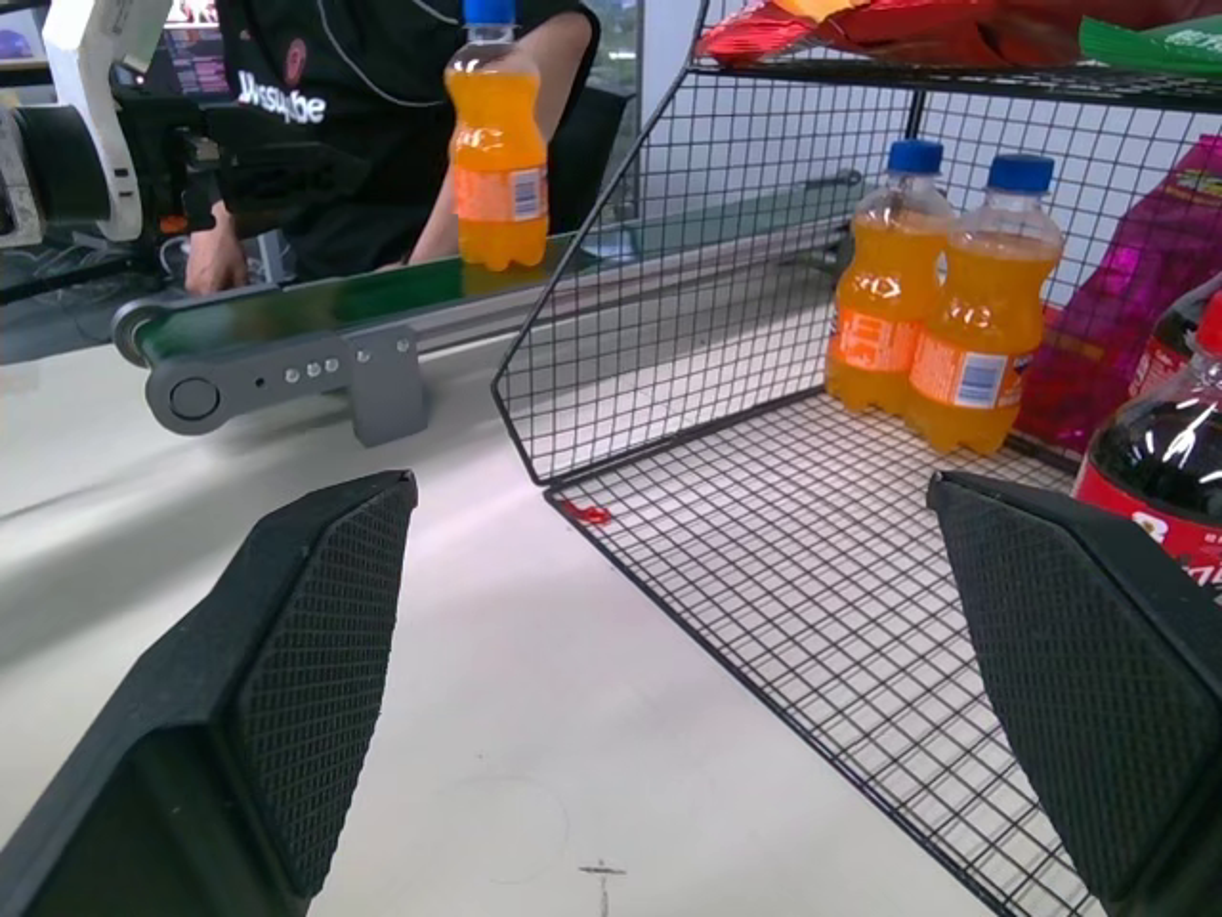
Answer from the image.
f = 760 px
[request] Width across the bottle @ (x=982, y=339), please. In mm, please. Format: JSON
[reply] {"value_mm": 50}
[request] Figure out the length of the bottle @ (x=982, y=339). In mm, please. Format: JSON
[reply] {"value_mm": 155}
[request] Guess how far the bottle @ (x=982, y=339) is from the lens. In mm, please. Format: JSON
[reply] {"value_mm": 389}
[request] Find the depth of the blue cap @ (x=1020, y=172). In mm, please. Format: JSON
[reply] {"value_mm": 363}
